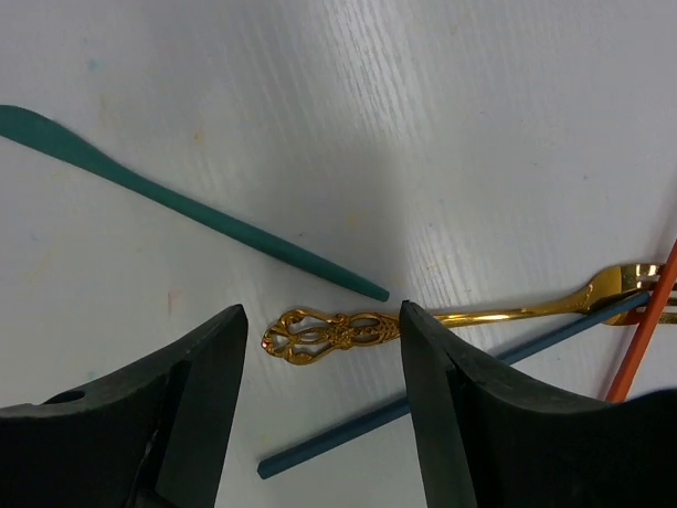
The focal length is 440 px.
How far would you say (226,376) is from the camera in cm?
12.1

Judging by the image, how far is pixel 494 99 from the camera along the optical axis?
0.17 metres

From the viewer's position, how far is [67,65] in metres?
0.17

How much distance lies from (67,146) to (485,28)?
170 mm

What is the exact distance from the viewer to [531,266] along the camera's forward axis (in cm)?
17.9

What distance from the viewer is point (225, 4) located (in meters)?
0.16

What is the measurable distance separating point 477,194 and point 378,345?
7.5cm

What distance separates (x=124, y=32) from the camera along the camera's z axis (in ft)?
0.54

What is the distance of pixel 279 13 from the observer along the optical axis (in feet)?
0.53

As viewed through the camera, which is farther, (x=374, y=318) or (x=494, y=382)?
(x=374, y=318)

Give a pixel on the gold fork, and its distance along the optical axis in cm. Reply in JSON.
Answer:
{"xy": [479, 317], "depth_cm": 18.4}

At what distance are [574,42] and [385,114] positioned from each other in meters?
0.07

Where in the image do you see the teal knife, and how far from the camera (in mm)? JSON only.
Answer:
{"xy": [181, 202], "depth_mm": 178}

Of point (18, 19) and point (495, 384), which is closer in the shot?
point (495, 384)

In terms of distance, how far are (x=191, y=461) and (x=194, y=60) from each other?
0.14m

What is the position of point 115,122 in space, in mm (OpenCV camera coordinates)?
(-89, -53, 173)

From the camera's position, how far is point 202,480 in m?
0.10

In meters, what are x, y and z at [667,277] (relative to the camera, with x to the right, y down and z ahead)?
(0.133, 0.010, 0.175)

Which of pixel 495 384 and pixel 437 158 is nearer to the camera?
pixel 495 384
